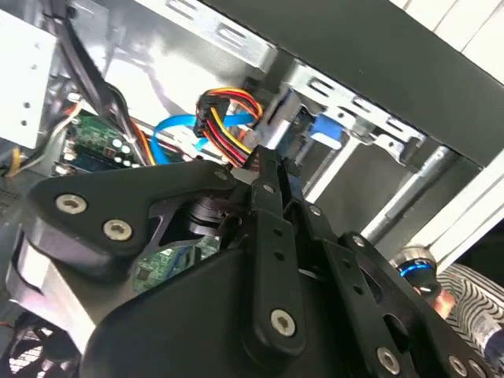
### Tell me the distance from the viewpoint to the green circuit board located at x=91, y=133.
Maybe 30.9 cm.

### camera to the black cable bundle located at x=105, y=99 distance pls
19.7 cm, roughly.

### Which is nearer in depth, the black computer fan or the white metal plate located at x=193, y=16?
The white metal plate sits closer.

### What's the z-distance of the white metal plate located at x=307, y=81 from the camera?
Its depth is about 14.4 cm.

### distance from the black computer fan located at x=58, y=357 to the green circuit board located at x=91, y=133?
They're about 23.7 cm apart.

